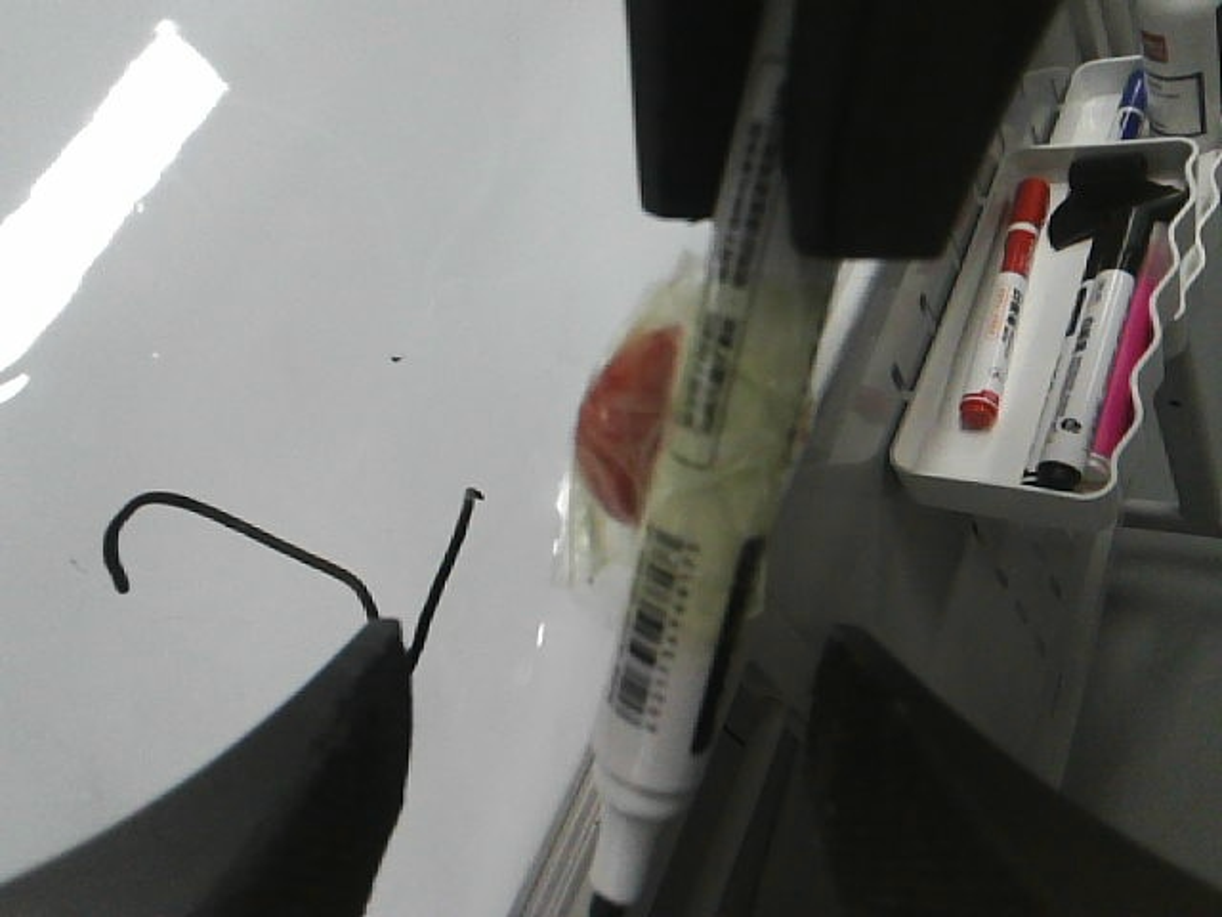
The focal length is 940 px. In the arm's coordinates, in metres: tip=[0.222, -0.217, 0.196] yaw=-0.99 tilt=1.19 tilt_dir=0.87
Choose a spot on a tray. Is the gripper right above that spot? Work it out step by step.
Tray: pixel (955, 478)
Going straight down, the gripper lands at: (608, 688)
Error right in the picture ~ 0.014 m
Error up in the picture ~ 0.185 m
Picture right, in the arm's axes = (cos(yaw), sin(yaw)) = (cos(-0.99), sin(-0.99)) = (0.549, -0.836)
Picture up, in the arm's axes = (-sin(yaw), cos(yaw)) = (0.836, 0.549)
Move = error right * picture right + error up * picture up = 0.014 * (0.549, -0.836) + 0.185 * (0.836, 0.549) = (0.162, 0.090) m
Goal = tip + move = (0.222, -0.217) + (0.162, 0.090) = (0.384, -0.127) m
Distance to move = sqrt(0.162**2 + 0.090**2) = 0.185 m
Lined up (within 0.02 m)? 0.185 >= 0.02, so no
